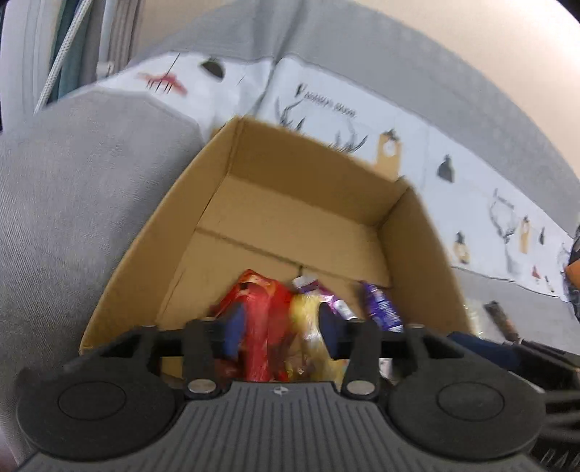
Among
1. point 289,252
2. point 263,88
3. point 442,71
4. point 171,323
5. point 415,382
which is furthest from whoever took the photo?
point 442,71

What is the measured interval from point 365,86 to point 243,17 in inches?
12.48

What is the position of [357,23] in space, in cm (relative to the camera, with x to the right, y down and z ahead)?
(16.5, -51.1, 45.8)

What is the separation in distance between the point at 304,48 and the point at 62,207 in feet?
1.726

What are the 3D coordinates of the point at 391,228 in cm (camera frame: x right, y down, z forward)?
(16.4, -2.2, 40.0)

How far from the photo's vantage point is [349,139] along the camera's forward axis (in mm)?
482

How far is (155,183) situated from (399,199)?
35.0 centimetres

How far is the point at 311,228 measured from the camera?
381 millimetres

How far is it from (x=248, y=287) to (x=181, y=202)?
0.100m

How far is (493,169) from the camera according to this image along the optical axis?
585 mm

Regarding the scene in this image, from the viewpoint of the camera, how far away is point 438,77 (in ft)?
1.654

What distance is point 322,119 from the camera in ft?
1.530

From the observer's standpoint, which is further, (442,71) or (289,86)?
(442,71)

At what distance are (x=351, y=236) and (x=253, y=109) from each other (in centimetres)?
27.6

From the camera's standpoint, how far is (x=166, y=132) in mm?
226

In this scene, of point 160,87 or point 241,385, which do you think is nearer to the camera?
point 241,385

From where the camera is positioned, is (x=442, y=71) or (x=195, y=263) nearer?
(x=195, y=263)

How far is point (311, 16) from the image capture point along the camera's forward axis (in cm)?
44.1

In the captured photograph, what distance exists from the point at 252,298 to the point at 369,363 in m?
0.177

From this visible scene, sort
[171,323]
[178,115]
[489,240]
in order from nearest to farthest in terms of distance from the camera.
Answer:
[171,323], [178,115], [489,240]

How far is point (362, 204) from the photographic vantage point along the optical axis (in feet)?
1.348

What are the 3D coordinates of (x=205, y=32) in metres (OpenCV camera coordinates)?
(-0.176, -0.453, 0.433)

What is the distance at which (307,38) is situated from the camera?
447mm
